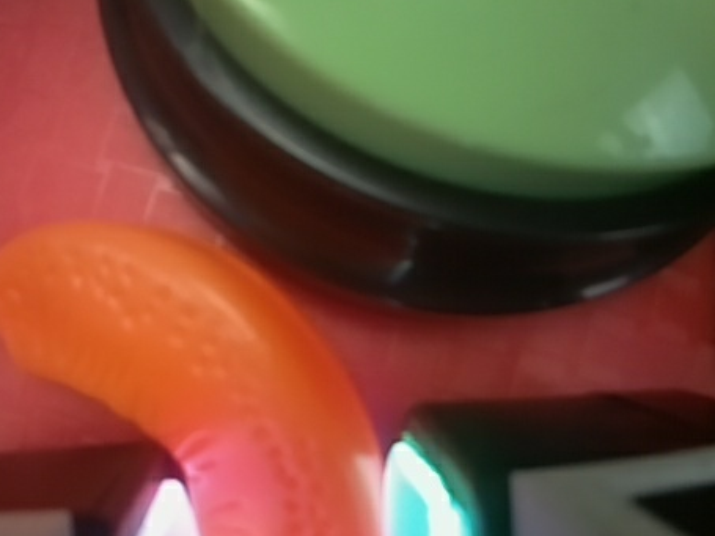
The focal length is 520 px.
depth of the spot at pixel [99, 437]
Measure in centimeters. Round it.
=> 6 cm
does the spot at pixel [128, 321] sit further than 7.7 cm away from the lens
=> no
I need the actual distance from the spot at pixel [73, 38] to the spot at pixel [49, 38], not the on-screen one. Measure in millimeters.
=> 3 mm
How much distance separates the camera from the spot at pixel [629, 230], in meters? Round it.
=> 0.05 m
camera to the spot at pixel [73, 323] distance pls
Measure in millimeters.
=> 56 mm
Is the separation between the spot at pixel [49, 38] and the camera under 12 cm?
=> yes
